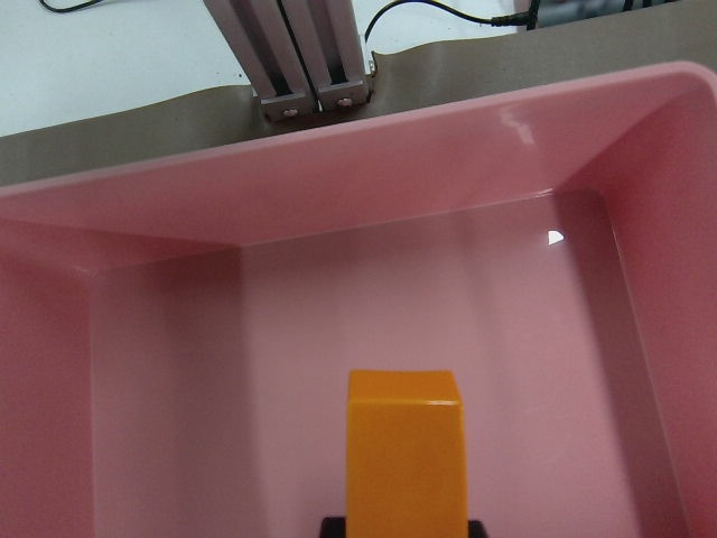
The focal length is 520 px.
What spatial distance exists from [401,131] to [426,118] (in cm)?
1.2

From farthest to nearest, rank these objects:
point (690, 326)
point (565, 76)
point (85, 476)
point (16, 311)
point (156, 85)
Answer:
point (156, 85), point (565, 76), point (85, 476), point (16, 311), point (690, 326)

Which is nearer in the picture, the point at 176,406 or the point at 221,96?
the point at 176,406

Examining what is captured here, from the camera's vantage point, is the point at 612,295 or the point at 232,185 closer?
the point at 232,185

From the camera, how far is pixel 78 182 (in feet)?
0.694

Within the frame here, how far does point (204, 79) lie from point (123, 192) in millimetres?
269

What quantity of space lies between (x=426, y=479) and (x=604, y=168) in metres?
0.203

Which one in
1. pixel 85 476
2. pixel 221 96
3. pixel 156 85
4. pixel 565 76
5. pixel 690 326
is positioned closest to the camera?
pixel 690 326

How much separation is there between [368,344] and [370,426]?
0.526ft

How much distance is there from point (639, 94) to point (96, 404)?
0.308 meters

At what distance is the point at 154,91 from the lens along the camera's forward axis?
45.8cm

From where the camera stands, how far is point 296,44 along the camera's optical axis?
257mm

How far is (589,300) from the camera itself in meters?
0.271

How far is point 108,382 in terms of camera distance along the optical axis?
0.966 ft

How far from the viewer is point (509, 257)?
0.923 ft

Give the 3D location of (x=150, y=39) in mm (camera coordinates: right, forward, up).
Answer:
(-190, 470, 207)

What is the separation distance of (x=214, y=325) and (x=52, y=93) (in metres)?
0.327

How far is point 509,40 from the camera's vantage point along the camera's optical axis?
31.0cm

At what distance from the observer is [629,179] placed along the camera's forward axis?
25.4 centimetres

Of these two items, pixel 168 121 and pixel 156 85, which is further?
pixel 156 85

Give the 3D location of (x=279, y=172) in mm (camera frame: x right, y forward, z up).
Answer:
(-35, 223, 41)

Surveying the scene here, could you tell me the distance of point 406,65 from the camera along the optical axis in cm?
31.2

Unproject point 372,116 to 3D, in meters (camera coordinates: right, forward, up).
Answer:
(0.007, 0.309, 0.090)
